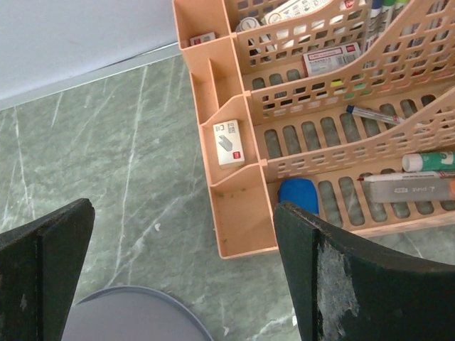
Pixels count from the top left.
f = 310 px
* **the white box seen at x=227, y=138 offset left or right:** right 4.5 centimeters
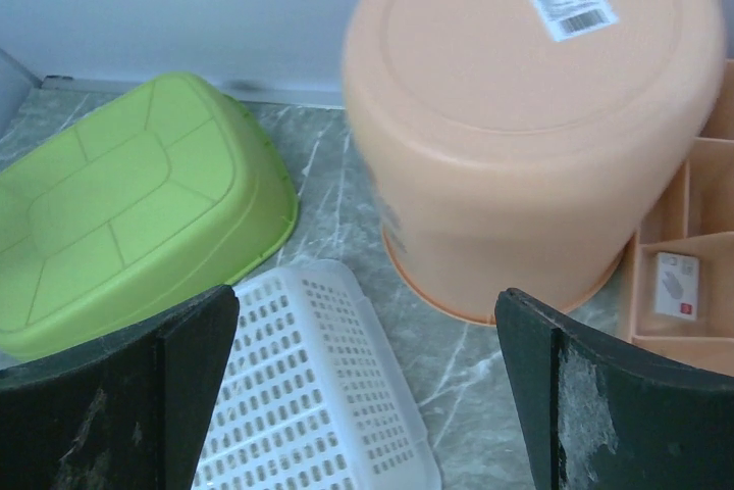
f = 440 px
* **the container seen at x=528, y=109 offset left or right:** right 7.6 centimeters
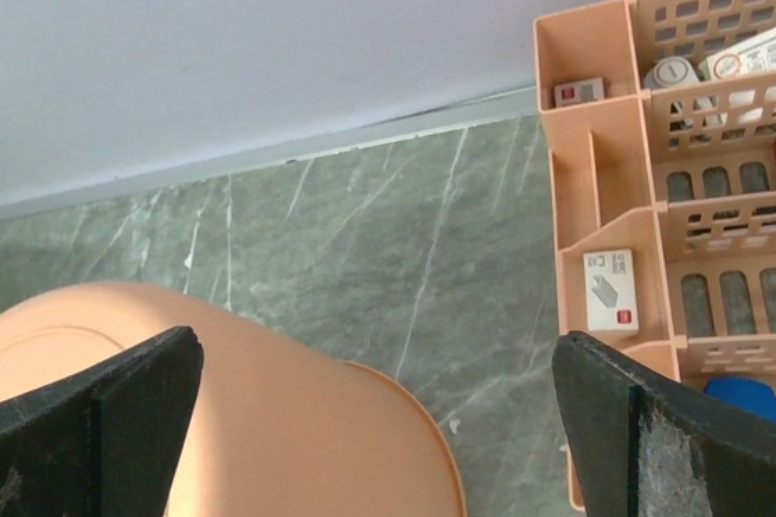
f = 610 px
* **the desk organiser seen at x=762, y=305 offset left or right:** right 23.8 centimeters
